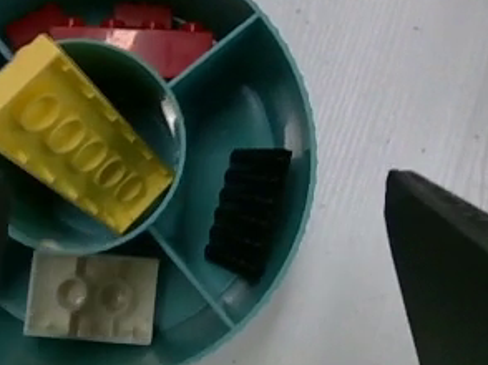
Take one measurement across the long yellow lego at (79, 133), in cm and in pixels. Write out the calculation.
Real size ≈ 3.1 cm
Edges: (35, 176), (111, 103)
Apparent size = sqrt((111 - 35)^2 + (176 - 103)^2) = 105 px
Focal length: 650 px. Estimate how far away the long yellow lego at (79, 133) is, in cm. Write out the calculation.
Distance = focal length * real size / apparent size = 650 * 3.1 / 105 = 19.2 cm
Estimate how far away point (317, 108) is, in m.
0.312
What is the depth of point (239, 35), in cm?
21.8
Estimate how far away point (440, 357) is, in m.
0.112
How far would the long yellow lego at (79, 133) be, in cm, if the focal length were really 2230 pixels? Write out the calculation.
Distance = focal length * real size / apparent size = 2230 * 3.1 / 105 = 65.8 cm
